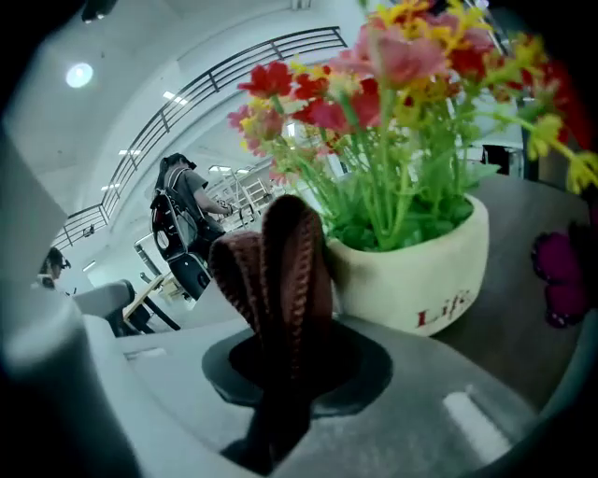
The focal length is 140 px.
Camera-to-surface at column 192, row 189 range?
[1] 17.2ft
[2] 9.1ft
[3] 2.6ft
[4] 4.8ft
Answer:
[3]
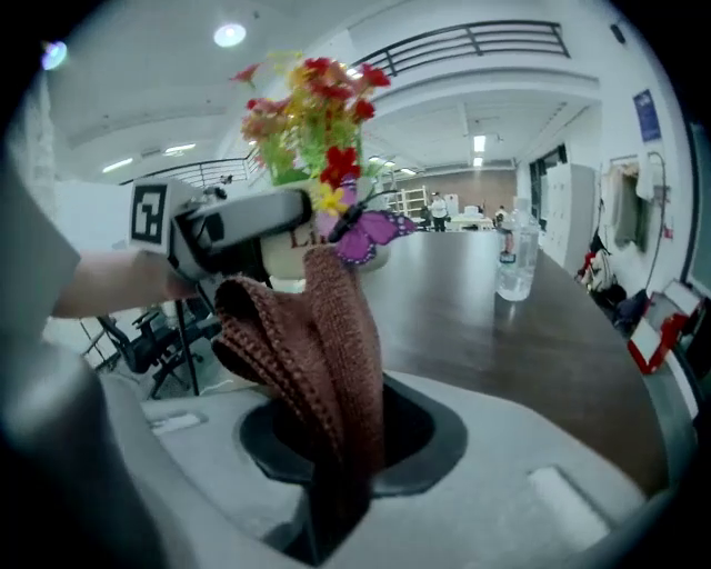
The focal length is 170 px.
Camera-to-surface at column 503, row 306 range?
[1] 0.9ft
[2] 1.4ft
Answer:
[1]
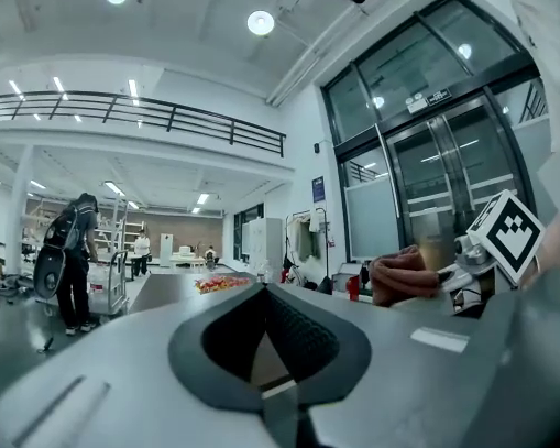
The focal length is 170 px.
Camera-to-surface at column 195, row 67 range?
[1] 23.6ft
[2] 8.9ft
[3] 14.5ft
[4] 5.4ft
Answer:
[2]
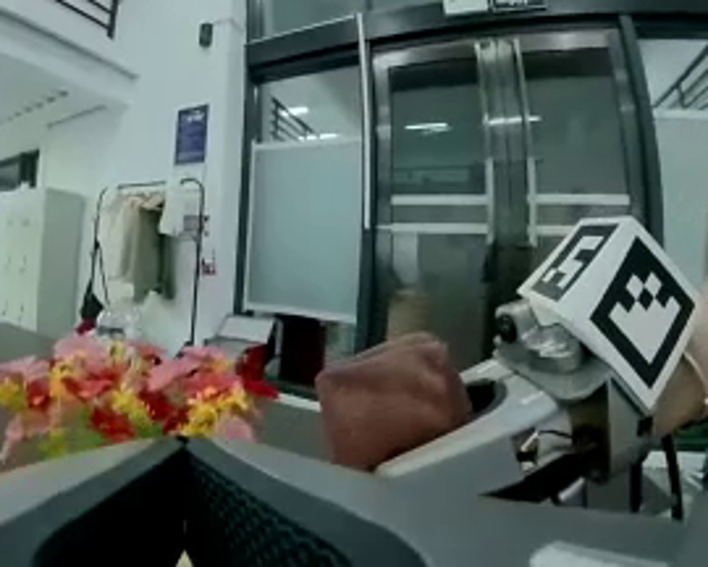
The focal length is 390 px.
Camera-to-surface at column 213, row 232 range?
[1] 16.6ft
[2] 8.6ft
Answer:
[2]
